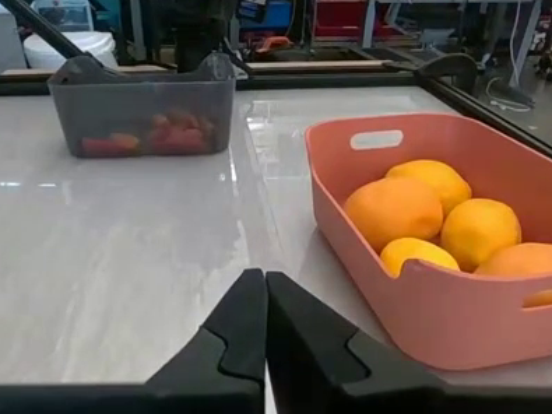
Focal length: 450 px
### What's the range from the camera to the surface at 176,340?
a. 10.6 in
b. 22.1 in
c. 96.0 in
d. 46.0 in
a

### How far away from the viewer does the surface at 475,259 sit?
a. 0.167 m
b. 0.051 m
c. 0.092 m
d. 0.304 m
d

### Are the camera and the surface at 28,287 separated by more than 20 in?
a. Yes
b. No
b

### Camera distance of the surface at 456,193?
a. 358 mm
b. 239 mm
a

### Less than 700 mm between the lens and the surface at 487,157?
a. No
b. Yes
b

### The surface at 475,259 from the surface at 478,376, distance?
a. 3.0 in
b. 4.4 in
a

